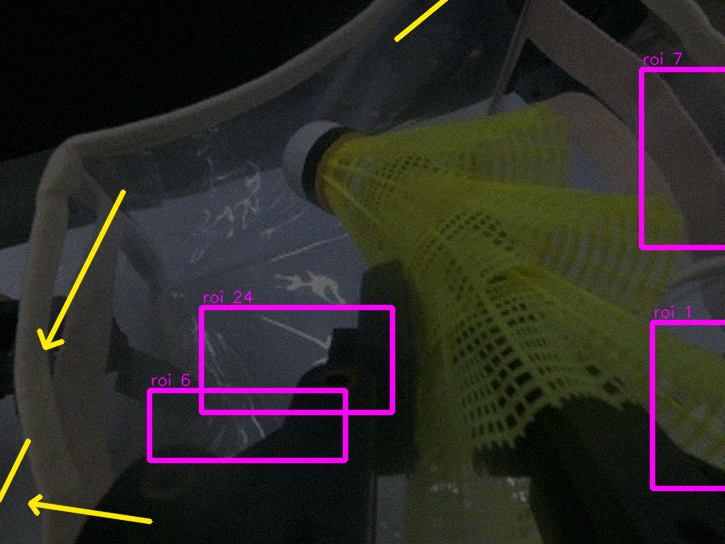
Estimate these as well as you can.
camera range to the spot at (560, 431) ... 6.0 cm
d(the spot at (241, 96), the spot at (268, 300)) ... 19.6 cm
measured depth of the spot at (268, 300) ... 33.8 cm
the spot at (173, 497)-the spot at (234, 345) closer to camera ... The spot at (173, 497)
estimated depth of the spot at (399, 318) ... 8.3 cm
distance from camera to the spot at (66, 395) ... 16.6 cm
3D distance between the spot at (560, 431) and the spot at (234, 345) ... 27.8 cm
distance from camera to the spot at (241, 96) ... 15.8 cm
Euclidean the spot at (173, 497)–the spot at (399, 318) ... 4.3 cm
